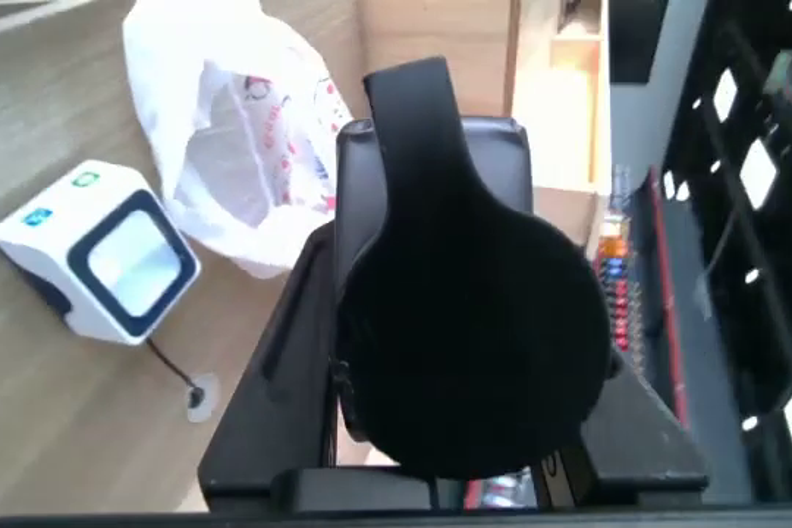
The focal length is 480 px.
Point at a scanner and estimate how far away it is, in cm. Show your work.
Pixel: (104, 267)
Opposite edges: (50, 187), (159, 323)
Size in the image = sqrt((159 - 50)^2 + (323 - 187)^2) = 174 px
Real size: about 12.4 cm
Distance from the camera = focal length * real size / size in the image = 480 * 12.4 / 174 = 34.2 cm
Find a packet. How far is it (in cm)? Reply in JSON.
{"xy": [295, 140], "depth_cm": 53.3}
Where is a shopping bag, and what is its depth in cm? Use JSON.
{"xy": [247, 163], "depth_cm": 58.2}
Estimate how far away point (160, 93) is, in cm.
37.4
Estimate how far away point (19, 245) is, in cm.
30.1
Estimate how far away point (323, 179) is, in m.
0.55
